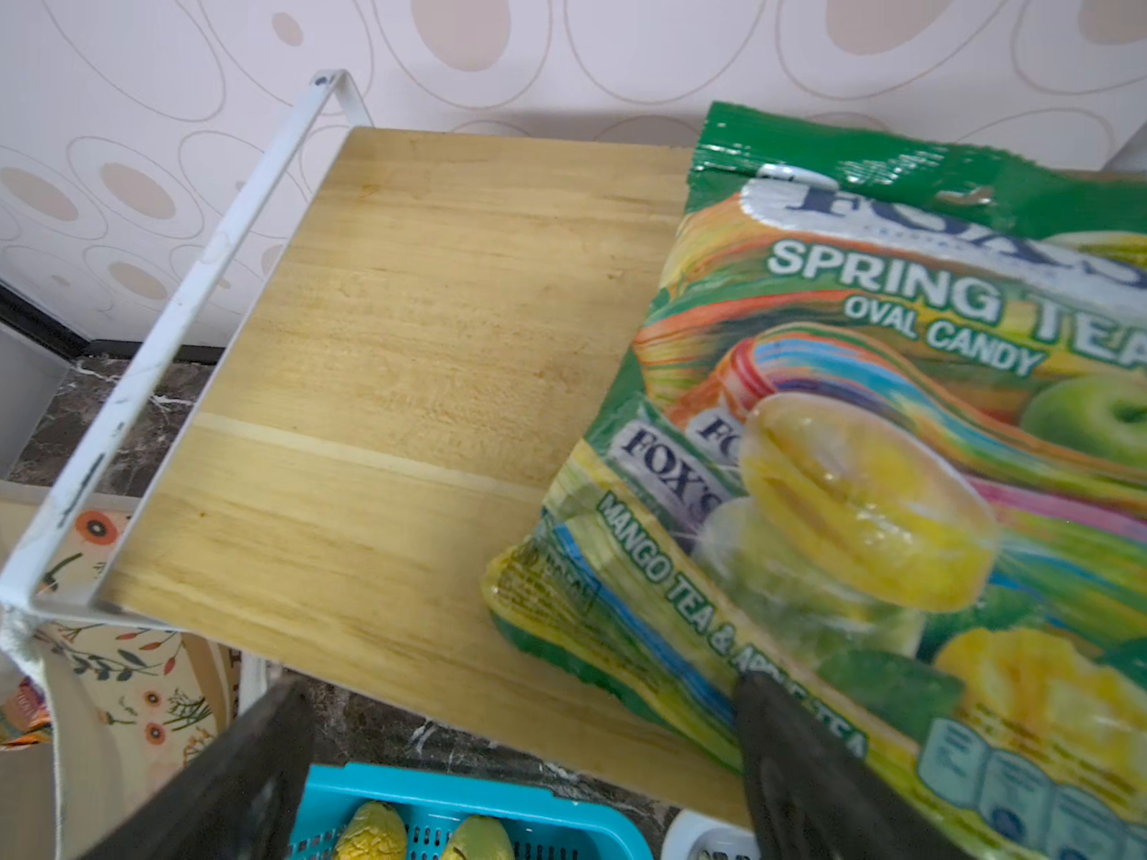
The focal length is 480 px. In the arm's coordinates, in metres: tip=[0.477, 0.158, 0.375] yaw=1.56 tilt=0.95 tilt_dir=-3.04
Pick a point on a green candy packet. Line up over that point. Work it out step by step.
Green candy packet: pixel (914, 446)
Where the gripper would land: (534, 699)
Offset right in the picture: about 0.080 m
Offset up in the picture: about 0.041 m
Picture right, in the arm's axes = (cos(yaw), sin(yaw)) = (cos(1.56), sin(1.56)) = (0.011, 1.000)
Picture up, in the arm's axes = (-sin(yaw), cos(yaw)) = (-1.000, 0.011)
Move = offset right * picture right + offset up * picture up = 0.080 * (0.011, 1.000) + 0.041 * (-1.000, 0.011) = (-0.040, 0.080) m
Target = tip + move = (0.477, 0.158) + (-0.040, 0.080) = (0.437, 0.238) m
Distance to move = sqrt((-0.040)^2 + 0.080^2) = 0.089 m
Lined up before moving (within 0.02 m)? 0.089 >= 0.02, so no
